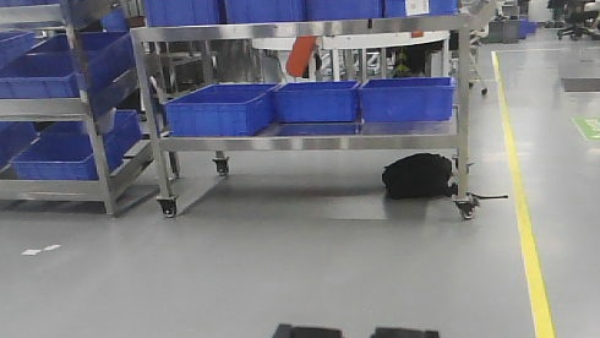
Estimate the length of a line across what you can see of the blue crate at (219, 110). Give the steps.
Real size ≈ 52.0 cm
Edges: (167, 110), (274, 110)
Size in pixels = 274 - 167 = 107 px
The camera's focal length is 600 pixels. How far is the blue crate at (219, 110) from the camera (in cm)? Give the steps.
Depth = focal length * real size / size in pixels = 600 * 52.0 / 107 = 291.6 cm
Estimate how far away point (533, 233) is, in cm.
248.7
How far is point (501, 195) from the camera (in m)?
2.94
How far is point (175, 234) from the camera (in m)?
2.65
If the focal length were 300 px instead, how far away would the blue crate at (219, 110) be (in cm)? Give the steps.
Depth = focal length * real size / size in pixels = 300 * 52.0 / 107 = 145.8 cm
